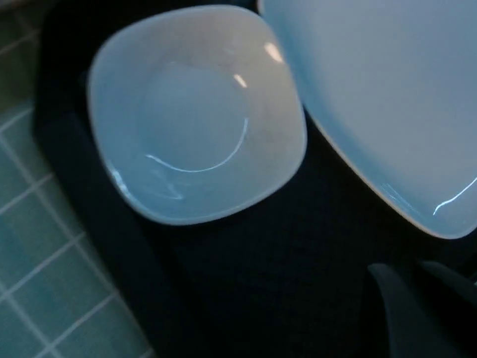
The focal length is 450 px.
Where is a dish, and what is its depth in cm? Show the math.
Pixel: (198, 122)
Edge pixels: (97, 147), (293, 81)
Size in pixels = √((293 - 97)² + (147 - 81)²) = 207 px
True size ≈ 12.4 cm
Distance from the camera = focal length × true size / size in pixels = 450 × 12.4 / 207 = 27.0 cm
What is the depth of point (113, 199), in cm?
24.4
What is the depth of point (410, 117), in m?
0.320
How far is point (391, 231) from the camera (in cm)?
31.5
